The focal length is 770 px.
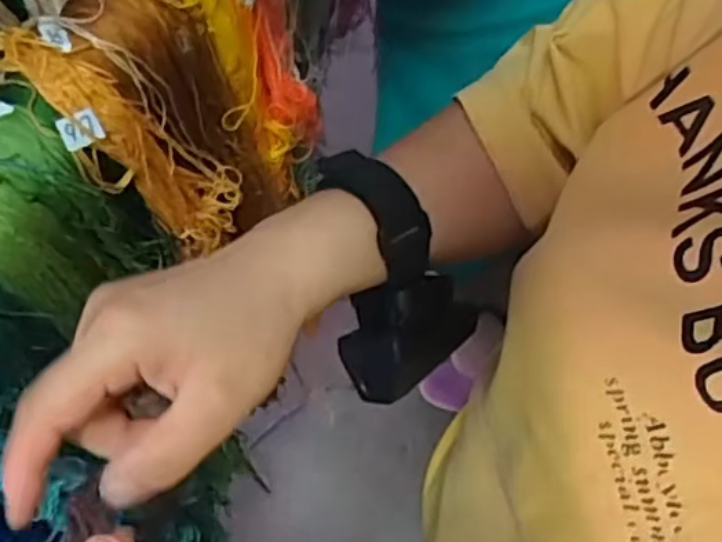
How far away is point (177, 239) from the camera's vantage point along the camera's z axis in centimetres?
55.5

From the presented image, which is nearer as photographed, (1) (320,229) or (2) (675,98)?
(2) (675,98)

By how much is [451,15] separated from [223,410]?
0.436 m

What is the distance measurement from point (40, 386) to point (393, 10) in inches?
21.12

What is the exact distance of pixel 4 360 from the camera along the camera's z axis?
451 millimetres

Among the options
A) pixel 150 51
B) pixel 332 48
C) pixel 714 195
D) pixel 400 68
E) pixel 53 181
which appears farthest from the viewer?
pixel 332 48

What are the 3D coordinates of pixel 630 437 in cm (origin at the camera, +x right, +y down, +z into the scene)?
(8.7, 5.4, 25.2)

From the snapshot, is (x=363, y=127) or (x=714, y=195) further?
(x=363, y=127)

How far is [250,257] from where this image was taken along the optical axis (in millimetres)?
301

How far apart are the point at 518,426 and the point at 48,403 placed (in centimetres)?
17.4

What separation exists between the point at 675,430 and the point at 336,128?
26.97 inches

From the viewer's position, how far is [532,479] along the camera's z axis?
0.969 feet

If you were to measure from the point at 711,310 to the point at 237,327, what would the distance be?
158 mm

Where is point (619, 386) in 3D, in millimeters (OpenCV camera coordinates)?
(85, 38, 256)

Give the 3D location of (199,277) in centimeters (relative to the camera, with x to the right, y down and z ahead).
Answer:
(-6.1, 0.2, 28.7)

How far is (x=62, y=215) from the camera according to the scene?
46.9 centimetres

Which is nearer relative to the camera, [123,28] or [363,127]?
[123,28]

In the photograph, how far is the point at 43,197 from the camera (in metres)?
0.450

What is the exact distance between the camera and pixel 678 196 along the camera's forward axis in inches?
10.20

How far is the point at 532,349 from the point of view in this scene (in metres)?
0.293

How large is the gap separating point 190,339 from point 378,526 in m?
1.148

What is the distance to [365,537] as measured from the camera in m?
1.329

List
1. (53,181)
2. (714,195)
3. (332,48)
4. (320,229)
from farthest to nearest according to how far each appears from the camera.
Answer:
(332,48) → (53,181) → (320,229) → (714,195)
